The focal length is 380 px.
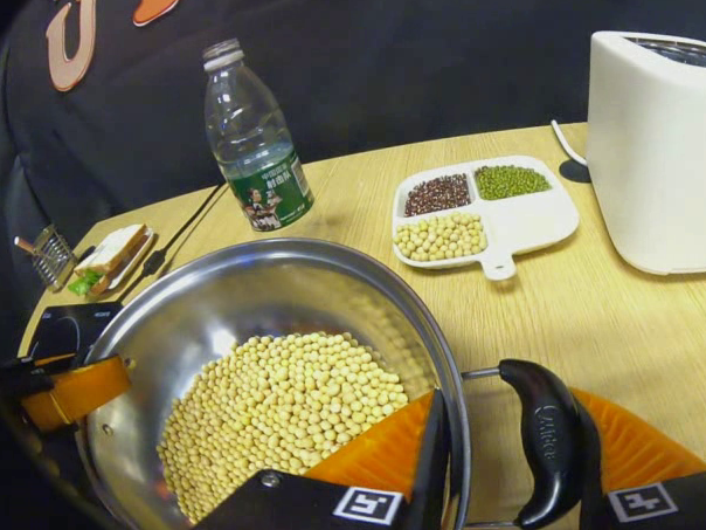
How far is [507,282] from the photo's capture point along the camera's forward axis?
9.19 inches

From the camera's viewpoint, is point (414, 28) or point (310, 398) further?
point (414, 28)

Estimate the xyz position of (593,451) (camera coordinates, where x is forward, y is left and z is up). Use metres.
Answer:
(0.079, -0.061, -0.064)

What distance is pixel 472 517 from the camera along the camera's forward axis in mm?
132

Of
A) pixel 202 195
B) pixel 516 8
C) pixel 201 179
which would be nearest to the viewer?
pixel 516 8

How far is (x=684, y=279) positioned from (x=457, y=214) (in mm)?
179

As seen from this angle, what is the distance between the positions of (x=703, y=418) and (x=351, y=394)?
18.6cm

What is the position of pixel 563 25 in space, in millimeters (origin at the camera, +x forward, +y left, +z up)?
(353, -253, 379)

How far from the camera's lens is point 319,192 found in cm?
43.6

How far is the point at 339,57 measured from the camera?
0.467 metres

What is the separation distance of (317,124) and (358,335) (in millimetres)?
446

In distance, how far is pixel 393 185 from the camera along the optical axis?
1.279ft

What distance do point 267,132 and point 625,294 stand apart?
269 mm

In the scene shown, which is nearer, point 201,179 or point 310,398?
point 310,398

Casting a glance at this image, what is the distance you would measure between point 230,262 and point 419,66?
40.9 centimetres

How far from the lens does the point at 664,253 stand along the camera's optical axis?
0.162m

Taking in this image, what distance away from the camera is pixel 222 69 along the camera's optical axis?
0.697ft

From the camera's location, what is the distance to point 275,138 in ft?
0.816

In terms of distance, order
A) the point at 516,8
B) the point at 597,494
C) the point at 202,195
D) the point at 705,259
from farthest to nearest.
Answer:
the point at 202,195, the point at 516,8, the point at 705,259, the point at 597,494

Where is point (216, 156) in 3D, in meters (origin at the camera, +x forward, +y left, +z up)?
(0.252, 0.106, 0.082)

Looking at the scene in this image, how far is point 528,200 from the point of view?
0.879 ft

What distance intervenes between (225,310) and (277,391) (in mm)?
75

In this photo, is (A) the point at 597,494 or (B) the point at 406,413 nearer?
(A) the point at 597,494
